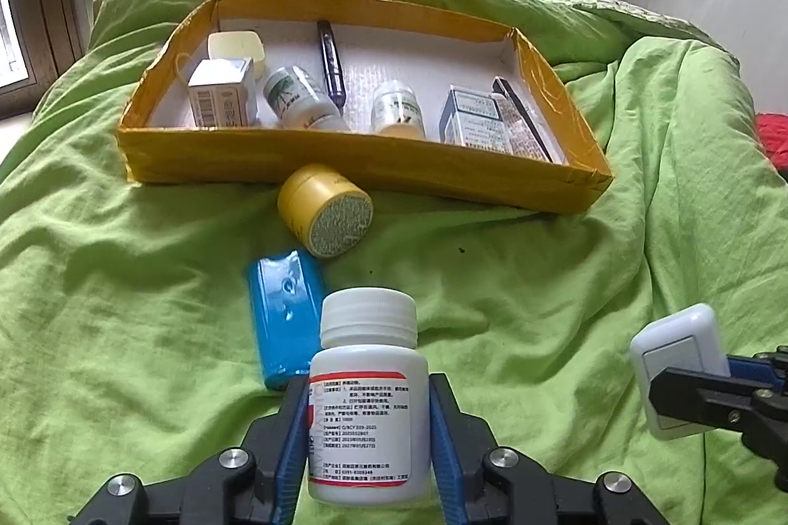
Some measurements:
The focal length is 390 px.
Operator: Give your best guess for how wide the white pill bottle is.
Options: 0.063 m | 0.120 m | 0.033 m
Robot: 0.033 m
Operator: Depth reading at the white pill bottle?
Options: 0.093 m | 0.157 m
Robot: 0.093 m
